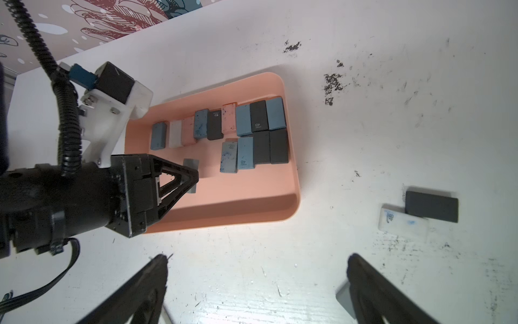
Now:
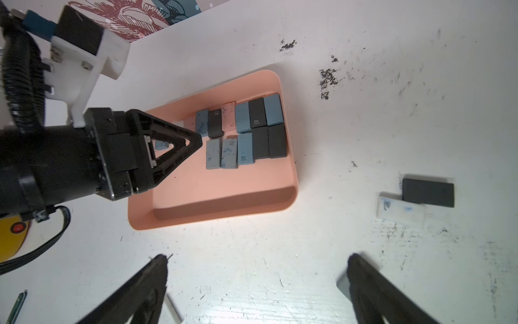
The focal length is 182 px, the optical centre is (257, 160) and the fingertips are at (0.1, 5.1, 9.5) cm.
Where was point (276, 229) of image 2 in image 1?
[275, 237]
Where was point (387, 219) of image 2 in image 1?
[389, 231]
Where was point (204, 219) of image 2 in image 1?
[202, 226]
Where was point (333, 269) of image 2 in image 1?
[333, 281]
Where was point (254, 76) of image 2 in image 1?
[256, 78]
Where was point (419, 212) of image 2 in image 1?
[422, 226]
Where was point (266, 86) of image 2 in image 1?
[269, 89]
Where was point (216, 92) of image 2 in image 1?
[217, 93]
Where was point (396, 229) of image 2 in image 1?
[397, 242]
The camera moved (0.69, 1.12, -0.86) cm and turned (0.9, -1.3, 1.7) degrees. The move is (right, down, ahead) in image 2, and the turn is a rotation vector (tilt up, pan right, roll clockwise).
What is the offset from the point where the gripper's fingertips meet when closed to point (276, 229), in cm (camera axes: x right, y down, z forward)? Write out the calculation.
Match in image 1: (275, 237)
Lens distortion: small
Without the rotation = (275, 237) rotated by (-0.9, 1.3, -1.7) degrees = (282, 240)
Shift in y = 240 - 229 = 11 px
Pixels from centre = 240 - 160 = 80 px
Depth = (focal length * move down - pixels from centre * move ahead) / shift = (182 * 1.12 - 80 * (-0.86)) / 11 = (203.84 - (-68.8)) / 11 = 272.64 / 11 = 24.8 cm
Right of the camera ~ 2.6 cm
Down from the camera ~ 8.7 cm
Offset = (right, down, depth) - fingertips = (2.6, 8.7, 24.8) - (0.1, 5.1, 9.5) = (2.5, 3.6, 15.3) cm
If I closed now, would that point be between the fingertips? no
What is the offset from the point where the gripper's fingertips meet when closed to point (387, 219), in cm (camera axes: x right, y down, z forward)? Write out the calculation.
Match in image 1: (389, 231)
Lens distortion: small
Without the rotation = (389, 231) rotated by (-0.9, 1.3, -1.7) degrees = (398, 231)
Shift in y = 231 - 219 = 12 px
Pixels from centre = 231 - 160 = 71 px
Depth = (focal length * move down - pixels from centre * move ahead) / shift = (182 * 1.12 - 71 * (-0.86)) / 12 = (203.84 - (-61.06)) / 12 = 264.9 / 12 = 22.1 cm
Right of the camera ~ 15.8 cm
Down from the camera ~ 6.6 cm
Offset = (right, down, depth) - fingertips = (15.8, 6.6, 22.1) - (0.1, 5.1, 9.5) = (15.7, 1.5, 12.6) cm
If I closed now, would that point be between the fingertips? no
